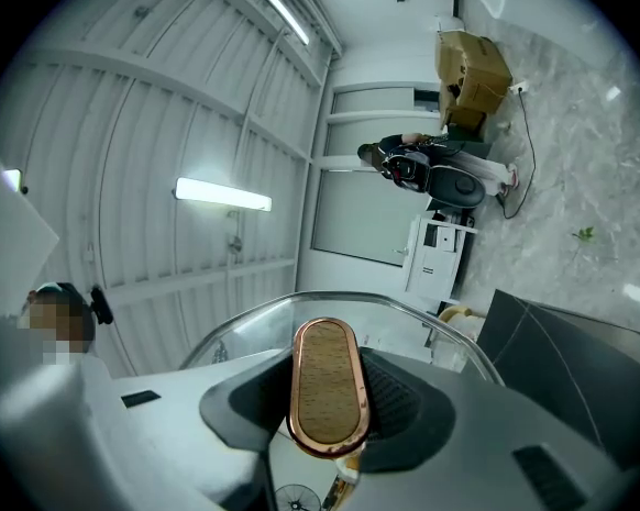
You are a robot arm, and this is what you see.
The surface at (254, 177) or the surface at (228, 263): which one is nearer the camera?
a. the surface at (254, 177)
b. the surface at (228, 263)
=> b
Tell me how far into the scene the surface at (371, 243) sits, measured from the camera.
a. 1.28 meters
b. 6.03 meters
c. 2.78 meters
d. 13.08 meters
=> c
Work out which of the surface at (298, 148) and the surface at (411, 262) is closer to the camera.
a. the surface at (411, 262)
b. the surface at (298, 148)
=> a
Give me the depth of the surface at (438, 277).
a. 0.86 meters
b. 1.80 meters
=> b
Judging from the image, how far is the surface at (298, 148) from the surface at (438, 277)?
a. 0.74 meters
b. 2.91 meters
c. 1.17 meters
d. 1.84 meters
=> b
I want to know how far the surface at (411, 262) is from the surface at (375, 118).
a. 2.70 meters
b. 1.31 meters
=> a
